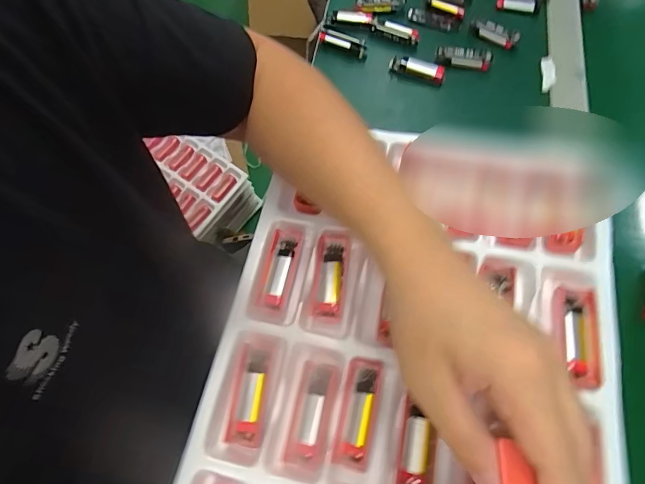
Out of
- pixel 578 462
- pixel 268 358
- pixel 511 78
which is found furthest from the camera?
pixel 511 78

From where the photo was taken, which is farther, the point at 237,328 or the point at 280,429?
the point at 237,328

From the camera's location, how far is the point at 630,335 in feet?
3.80

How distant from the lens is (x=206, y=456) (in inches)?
12.19

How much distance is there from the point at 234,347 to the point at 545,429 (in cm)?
24.1

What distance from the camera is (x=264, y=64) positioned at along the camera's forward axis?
13.18 inches

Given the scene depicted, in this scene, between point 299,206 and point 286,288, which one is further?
point 299,206

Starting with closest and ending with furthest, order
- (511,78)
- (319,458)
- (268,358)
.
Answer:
(319,458) → (268,358) → (511,78)

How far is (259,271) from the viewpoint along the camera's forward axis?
37.5 cm

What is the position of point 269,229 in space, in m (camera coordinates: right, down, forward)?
(-0.053, -0.011, 0.393)

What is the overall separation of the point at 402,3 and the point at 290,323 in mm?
477

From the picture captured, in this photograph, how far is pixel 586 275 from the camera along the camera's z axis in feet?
1.16

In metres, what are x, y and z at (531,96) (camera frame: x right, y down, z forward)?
(0.257, -0.179, 0.510)

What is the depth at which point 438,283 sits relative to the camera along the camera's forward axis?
8.89 inches

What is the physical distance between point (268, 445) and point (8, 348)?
0.20 meters

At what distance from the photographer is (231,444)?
0.31 meters

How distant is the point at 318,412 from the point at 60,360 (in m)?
0.19

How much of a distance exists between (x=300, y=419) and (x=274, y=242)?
159 millimetres

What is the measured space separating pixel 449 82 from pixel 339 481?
464 mm

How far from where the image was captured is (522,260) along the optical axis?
0.36m

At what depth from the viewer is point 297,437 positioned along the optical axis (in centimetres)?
31.3

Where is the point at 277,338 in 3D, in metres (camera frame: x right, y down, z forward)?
(-0.040, 0.084, 0.346)

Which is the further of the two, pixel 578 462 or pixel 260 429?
pixel 260 429
